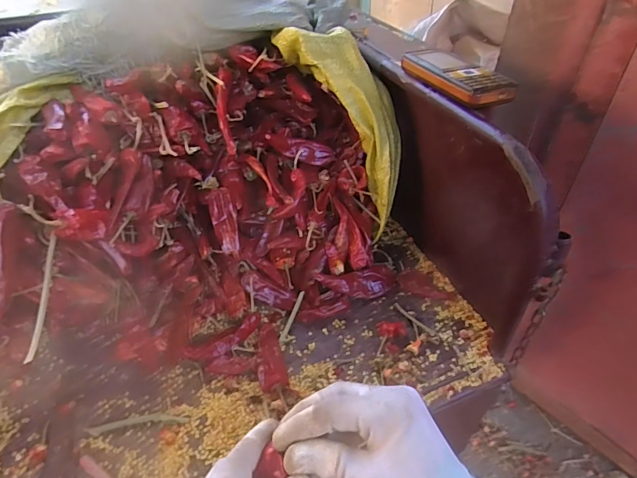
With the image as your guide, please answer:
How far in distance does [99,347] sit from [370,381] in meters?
0.303

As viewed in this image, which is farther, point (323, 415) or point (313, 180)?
point (313, 180)

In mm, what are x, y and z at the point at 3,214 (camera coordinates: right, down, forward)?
(-286, -23, 384)

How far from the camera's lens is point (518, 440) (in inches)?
33.25

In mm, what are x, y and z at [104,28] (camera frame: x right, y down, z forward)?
(-245, -242, 486)

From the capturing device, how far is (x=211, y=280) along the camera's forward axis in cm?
48.4

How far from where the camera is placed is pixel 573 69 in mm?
558

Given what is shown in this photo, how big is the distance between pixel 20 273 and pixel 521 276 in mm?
485

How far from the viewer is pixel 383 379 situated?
436 mm

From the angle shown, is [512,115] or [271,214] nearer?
[271,214]

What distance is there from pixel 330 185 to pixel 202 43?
23.6cm

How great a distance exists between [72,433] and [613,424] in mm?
844

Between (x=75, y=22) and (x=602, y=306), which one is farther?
(x=602, y=306)

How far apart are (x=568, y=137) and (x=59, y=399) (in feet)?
2.299

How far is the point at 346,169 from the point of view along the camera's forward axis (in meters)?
0.545

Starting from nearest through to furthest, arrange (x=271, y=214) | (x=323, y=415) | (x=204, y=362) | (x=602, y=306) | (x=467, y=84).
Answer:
1. (x=323, y=415)
2. (x=467, y=84)
3. (x=204, y=362)
4. (x=271, y=214)
5. (x=602, y=306)

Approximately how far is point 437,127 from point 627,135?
260mm

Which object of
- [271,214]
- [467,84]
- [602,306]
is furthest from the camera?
[602,306]

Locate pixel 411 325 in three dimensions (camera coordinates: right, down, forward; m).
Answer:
(0.108, 0.100, 0.487)

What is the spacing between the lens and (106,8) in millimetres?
482

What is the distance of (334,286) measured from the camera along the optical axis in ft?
1.644

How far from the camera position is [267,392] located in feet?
1.388

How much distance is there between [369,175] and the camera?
53.8 cm
